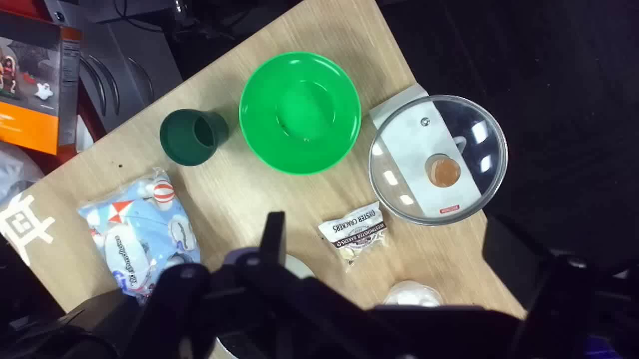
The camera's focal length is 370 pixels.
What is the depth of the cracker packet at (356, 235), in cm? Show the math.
Real size: about 8.8 cm
Endpoints: (332, 245), (385, 224)
Size in the image = sqrt((385 - 332)^2 + (245 - 224)^2) = 57 px
Distance from the camera = focal length * real size / size in the image = 370 * 8.8 / 57 = 57.1 cm
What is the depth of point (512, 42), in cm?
113.3
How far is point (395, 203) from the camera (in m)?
0.50
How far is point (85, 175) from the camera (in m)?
0.60
